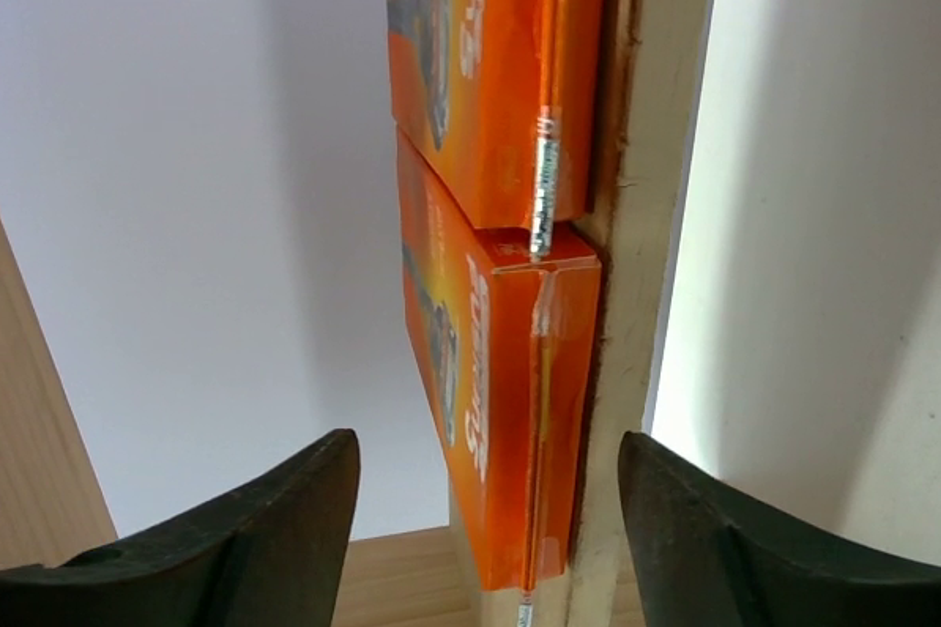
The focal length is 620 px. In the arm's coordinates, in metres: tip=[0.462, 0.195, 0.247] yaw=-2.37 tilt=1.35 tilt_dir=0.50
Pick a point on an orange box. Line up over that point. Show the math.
Orange box: at (464, 40)
Spot straight below the gripper: (509, 433)
Error right in the picture ≈ -0.035 m
Error up in the picture ≈ 0.082 m
Picture right, in the arm's axes = (cos(yaw), sin(yaw)) = (cos(-2.37), sin(-2.37)) = (-0.717, -0.697)
Picture up, in the arm's axes = (-sin(yaw), cos(yaw)) = (0.697, -0.717)
Move = error right × picture right + error up × picture up = -0.035 × (-0.717, -0.697) + 0.082 × (0.697, -0.717) = (0.082, -0.034) m
Target = tip + move = (0.462, 0.195) + (0.082, -0.034) = (0.544, 0.161) m
Distance to move = √(0.082² + (-0.034)²) = 0.089 m
Lined up before the move (within 0.02 m)? 0.089 ≥ 0.02, so no
